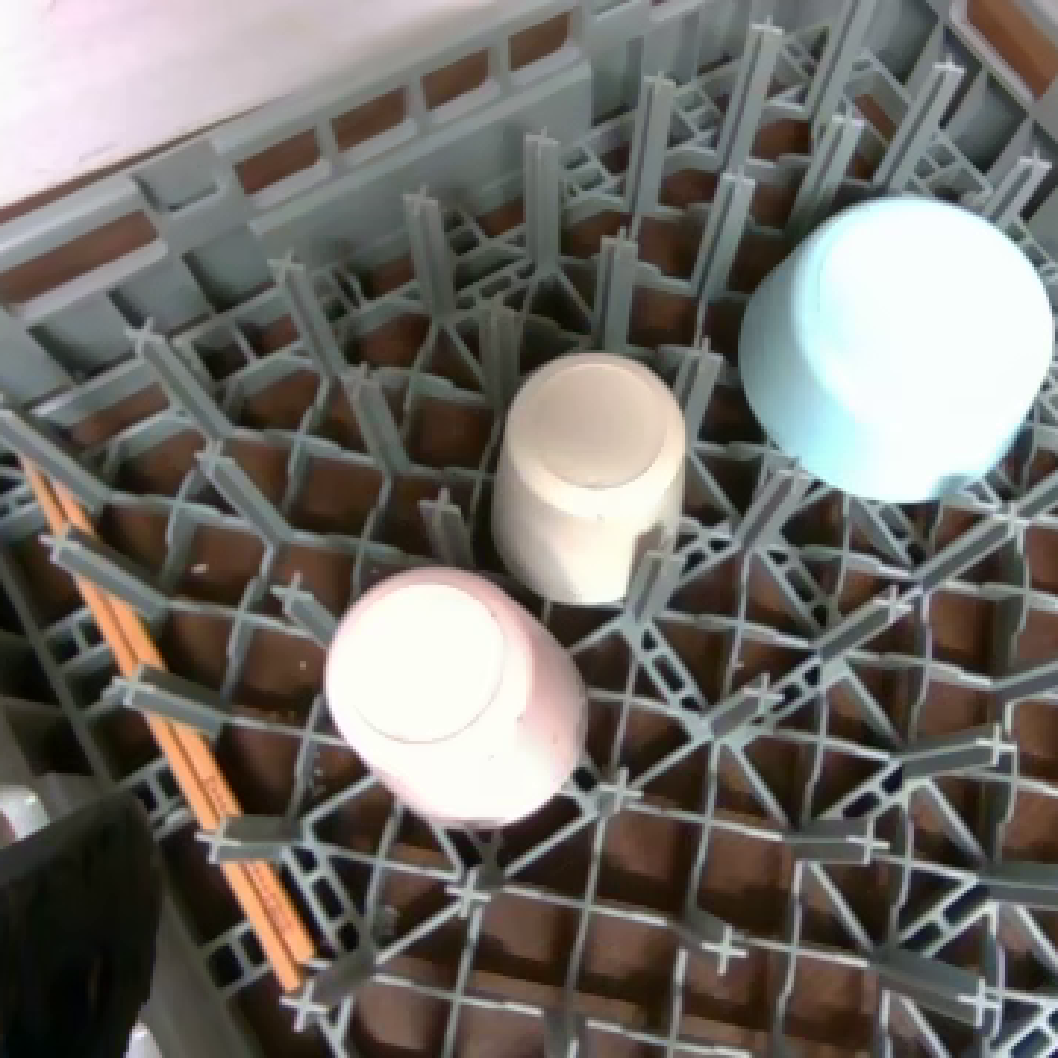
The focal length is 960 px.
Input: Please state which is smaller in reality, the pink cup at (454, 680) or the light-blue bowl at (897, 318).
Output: the pink cup
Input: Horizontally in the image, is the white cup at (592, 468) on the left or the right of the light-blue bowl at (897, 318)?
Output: left
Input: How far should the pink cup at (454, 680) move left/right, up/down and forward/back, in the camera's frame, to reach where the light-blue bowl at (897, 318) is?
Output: 0.143 m right / 0.114 m up / 0.084 m forward
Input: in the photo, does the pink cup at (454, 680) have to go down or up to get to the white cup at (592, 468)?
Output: up
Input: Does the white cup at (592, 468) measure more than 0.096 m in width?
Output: no
